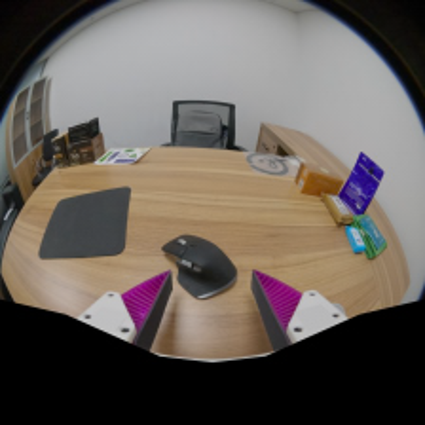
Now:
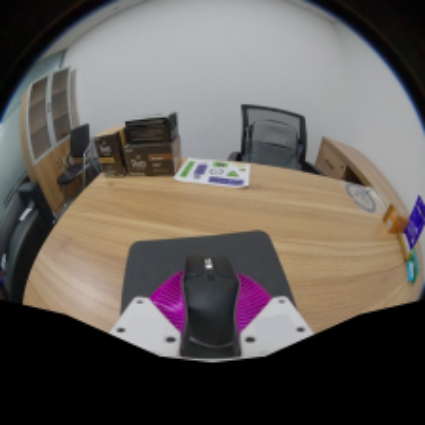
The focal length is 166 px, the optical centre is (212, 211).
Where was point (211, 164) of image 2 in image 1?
[123, 151]
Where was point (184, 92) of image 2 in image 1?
[136, 94]
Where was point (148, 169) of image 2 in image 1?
[81, 159]
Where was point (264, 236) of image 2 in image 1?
[128, 189]
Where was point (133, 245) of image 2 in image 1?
[59, 202]
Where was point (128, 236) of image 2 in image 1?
[58, 198]
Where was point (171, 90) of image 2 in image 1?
[125, 93]
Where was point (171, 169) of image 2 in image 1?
[93, 157]
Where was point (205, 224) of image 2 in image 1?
[97, 186]
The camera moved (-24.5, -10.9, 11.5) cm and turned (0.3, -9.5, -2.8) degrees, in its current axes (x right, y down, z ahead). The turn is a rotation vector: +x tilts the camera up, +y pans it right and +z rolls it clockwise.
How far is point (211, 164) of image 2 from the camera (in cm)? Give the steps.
Same point in image 1: (123, 151)
Lens distortion: too large to triangulate
Depth ≈ 51.1 cm
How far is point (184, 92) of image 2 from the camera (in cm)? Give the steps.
Same point in image 1: (136, 94)
Lens distortion: too large to triangulate
Depth ≈ 124.1 cm
